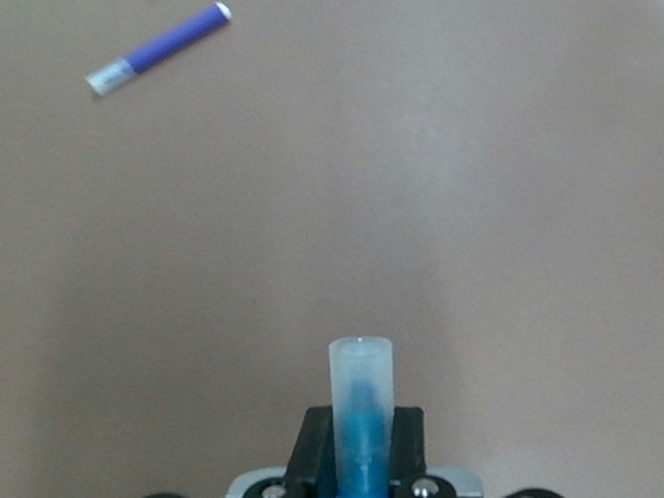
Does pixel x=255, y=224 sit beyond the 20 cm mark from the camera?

Yes

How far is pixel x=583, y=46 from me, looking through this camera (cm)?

Approx. 47.8 cm

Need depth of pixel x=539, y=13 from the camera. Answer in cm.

Approx. 50.0 cm

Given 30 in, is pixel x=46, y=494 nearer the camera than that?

Yes

